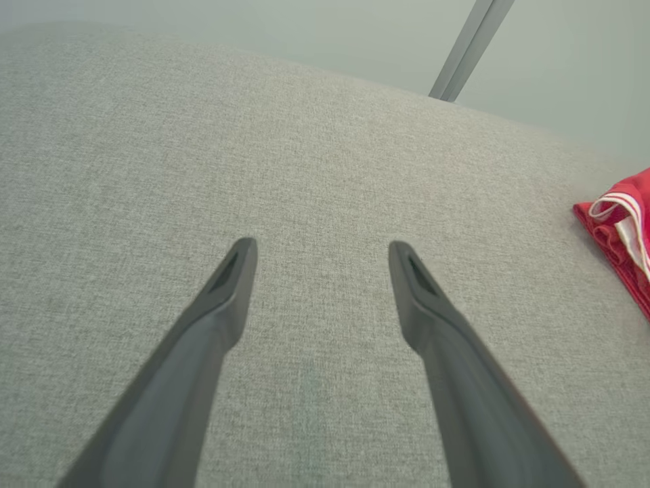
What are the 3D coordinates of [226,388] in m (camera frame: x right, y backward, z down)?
(-0.042, -0.141, 0.061)

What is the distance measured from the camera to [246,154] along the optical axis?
0.226 metres

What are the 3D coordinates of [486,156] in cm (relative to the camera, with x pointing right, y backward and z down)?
(15.0, -30.9, -8.1)

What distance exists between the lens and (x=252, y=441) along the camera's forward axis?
134 mm

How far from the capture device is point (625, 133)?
0.740 meters

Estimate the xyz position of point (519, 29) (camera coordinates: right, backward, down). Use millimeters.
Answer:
(340, -565, -375)

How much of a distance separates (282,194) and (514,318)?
6.36 inches

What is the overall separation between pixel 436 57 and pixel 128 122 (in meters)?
0.575

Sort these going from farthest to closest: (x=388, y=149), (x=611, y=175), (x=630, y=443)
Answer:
(x=611, y=175) > (x=388, y=149) > (x=630, y=443)

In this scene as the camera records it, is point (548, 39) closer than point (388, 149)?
No

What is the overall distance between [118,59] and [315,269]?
0.254m

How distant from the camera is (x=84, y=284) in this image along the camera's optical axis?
148 mm

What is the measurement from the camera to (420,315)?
3.38 inches

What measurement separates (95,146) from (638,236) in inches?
14.85

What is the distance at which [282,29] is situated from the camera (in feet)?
1.783

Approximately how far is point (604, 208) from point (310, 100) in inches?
10.01

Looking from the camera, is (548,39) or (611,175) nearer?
(611,175)

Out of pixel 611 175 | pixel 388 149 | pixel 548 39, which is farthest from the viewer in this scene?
pixel 548 39

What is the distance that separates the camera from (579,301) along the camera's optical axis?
22.6cm

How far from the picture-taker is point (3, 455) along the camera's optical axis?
109 mm

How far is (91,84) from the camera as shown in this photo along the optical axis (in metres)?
0.234

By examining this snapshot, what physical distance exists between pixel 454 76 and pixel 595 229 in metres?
0.474

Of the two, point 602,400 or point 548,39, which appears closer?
point 602,400
